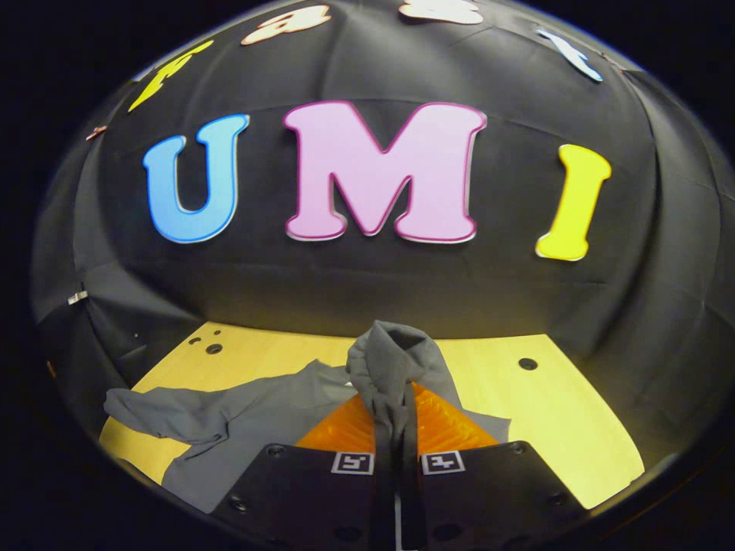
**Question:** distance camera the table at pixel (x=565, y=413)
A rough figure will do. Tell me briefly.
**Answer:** The z-distance from the camera to the table at pixel (x=565, y=413) is 287 millimetres.

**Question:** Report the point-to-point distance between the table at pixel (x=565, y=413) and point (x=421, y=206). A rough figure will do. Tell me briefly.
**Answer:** The estimated distance from point (x=421, y=206) to the table at pixel (x=565, y=413) is 549 millimetres.

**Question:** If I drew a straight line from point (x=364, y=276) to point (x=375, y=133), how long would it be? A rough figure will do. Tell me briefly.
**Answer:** The vector from point (x=364, y=276) to point (x=375, y=133) has a length of 315 millimetres.

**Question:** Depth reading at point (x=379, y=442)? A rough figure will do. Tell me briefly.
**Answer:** Point (x=379, y=442) sits 76 millimetres from the camera.

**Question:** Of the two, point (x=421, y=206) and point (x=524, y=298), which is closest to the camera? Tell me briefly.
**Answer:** Comparing how far point (x=421, y=206) and point (x=524, y=298) are from the camera, the nearer is point (x=421, y=206).

